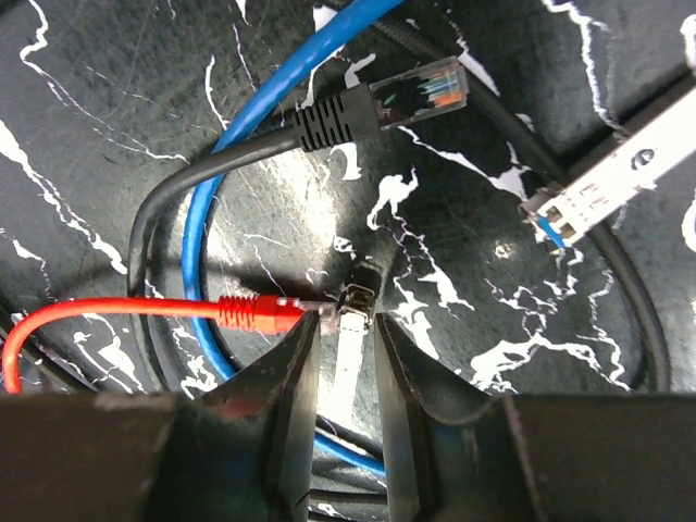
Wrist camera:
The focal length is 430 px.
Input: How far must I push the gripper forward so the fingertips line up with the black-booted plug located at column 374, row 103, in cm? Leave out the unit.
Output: 1.6
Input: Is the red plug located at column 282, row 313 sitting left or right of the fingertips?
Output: left
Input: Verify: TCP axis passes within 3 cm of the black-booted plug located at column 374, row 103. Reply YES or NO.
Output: NO
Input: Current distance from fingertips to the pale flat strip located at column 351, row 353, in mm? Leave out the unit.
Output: 25
